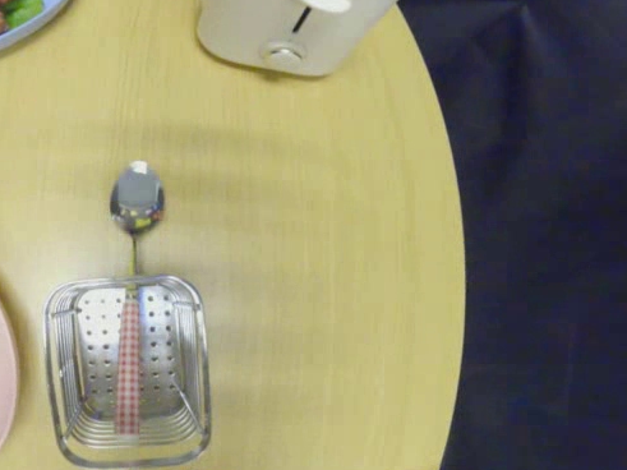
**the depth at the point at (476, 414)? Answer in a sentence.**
It's roughly 26.0 inches from the lens.

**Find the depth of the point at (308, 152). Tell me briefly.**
Close to 13.3 inches.

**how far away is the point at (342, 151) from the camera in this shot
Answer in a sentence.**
I'd say 13.8 inches.

